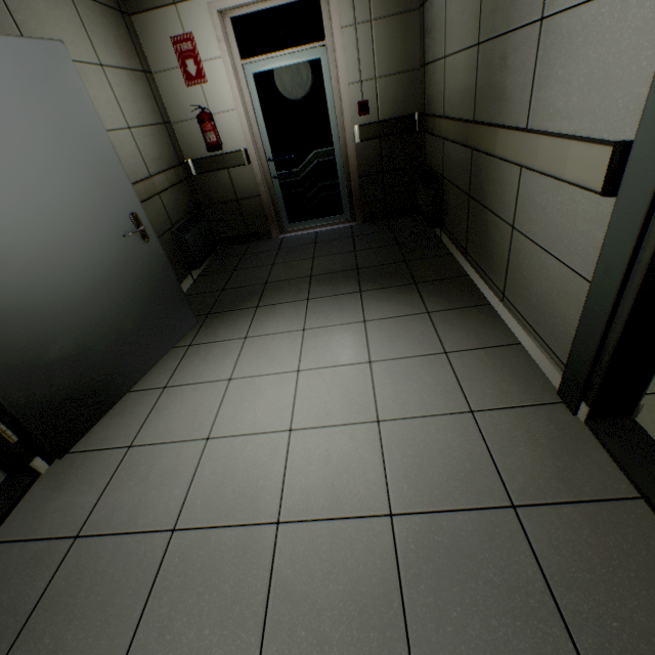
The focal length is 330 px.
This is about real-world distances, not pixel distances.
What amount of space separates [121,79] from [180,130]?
91cm

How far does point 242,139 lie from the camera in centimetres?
411

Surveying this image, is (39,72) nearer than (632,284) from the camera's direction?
No

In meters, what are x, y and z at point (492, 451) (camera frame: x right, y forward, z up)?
(0.78, 1.55, -0.59)

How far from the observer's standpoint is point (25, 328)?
1777 mm

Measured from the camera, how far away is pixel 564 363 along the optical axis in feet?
5.61

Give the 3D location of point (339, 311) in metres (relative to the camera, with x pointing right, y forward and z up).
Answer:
(0.10, 2.83, 0.14)

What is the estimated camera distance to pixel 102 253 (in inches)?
85.8

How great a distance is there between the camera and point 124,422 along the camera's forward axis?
2.17m

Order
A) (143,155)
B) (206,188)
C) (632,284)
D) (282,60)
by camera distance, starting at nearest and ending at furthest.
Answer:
(632,284) < (143,155) < (282,60) < (206,188)

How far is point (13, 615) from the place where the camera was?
53.0 inches

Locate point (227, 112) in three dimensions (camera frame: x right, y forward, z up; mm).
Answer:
(-1204, 3951, 2599)

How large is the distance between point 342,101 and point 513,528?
4.35 m

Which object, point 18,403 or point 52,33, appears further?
point 52,33

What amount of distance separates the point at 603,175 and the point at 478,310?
4.40 ft

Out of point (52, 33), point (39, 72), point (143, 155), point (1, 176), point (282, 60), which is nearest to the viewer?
point (1, 176)

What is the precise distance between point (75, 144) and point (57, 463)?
194cm

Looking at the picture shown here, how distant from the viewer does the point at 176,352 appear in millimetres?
2754

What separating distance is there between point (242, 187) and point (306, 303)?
2376 millimetres

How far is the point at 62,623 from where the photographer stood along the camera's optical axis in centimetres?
129

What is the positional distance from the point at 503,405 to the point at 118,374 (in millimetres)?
2470

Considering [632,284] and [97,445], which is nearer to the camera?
[632,284]

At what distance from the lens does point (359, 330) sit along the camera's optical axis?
2.55 m
